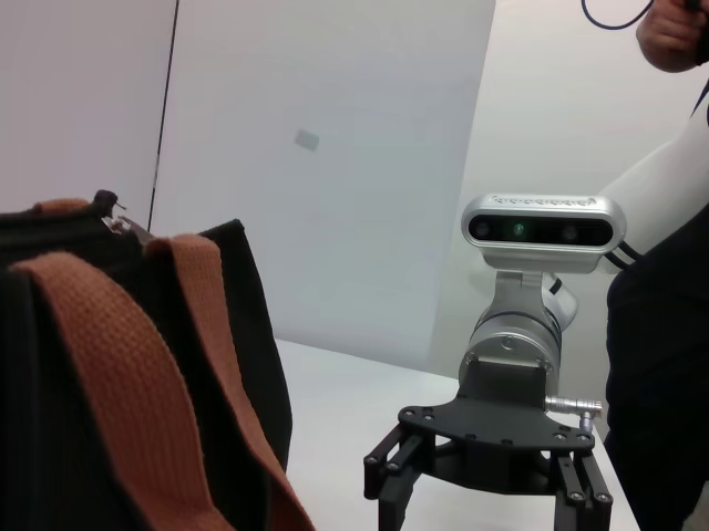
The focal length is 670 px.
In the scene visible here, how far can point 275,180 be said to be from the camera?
91.2cm

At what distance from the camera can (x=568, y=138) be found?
67.32 inches

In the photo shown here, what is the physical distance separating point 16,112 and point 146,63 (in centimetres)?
24.8

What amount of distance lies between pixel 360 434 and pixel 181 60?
54.7 centimetres

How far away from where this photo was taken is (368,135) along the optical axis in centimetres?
89.0

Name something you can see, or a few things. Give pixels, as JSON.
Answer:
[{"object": "bag", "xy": [238, 333]}]

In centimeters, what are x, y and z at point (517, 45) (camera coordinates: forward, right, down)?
(168.9, 42.4, -55.4)

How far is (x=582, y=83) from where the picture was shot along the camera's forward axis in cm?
168.6

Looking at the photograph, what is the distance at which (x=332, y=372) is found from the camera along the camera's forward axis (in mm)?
849

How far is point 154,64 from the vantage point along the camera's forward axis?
0.879m

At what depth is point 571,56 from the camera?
1680 millimetres

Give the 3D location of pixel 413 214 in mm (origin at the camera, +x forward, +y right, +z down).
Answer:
(904, 89, -73)

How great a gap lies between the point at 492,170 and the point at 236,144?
992 millimetres

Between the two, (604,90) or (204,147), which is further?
(604,90)

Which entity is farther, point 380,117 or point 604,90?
point 604,90

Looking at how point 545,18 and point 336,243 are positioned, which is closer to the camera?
point 336,243

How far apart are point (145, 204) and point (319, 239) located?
0.241m

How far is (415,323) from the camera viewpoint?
0.931 meters
